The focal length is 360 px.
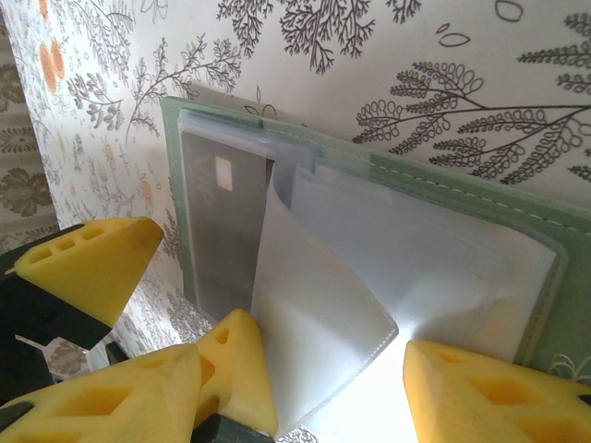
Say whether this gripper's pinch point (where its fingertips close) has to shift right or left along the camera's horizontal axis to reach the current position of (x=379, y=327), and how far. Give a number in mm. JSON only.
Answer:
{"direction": "right", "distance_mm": 21}

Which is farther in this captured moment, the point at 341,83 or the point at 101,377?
the point at 341,83

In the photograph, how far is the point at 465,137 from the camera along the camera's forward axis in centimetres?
7.6

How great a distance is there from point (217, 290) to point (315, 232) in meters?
0.071

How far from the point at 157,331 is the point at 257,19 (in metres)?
0.239

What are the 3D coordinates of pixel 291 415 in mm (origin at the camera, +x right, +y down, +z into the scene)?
(-2, 63, 116)

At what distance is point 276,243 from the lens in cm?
11.1

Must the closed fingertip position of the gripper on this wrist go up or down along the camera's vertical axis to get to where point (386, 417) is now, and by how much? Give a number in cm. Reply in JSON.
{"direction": "down", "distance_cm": 2.8}

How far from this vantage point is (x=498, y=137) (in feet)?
0.234

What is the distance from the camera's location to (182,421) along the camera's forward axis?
8.1cm

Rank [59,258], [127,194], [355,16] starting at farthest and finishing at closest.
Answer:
1. [127,194]
2. [59,258]
3. [355,16]

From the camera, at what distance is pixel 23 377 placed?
0.147m

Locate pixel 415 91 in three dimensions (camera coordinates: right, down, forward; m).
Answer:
(0.026, -0.029, 0.081)

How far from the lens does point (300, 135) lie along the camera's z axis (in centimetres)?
10.5

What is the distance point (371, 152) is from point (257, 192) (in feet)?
0.138

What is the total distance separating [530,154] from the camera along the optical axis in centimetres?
6.8

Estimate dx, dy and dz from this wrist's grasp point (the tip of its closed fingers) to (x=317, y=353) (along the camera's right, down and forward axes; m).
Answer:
(0.005, 0.004, 0.015)

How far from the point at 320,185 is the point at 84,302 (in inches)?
5.66

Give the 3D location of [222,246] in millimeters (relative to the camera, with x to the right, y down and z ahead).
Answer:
(-30, 10, 142)

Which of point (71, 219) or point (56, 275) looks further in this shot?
point (71, 219)

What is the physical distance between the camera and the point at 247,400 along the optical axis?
103mm

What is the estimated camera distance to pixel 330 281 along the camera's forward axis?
3.99 inches

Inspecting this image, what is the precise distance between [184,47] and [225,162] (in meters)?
0.059

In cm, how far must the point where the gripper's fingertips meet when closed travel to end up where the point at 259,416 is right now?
2.8

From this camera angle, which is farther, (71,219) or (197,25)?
(71,219)

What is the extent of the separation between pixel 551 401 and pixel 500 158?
45 millimetres

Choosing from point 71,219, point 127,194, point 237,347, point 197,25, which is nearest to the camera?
point 237,347
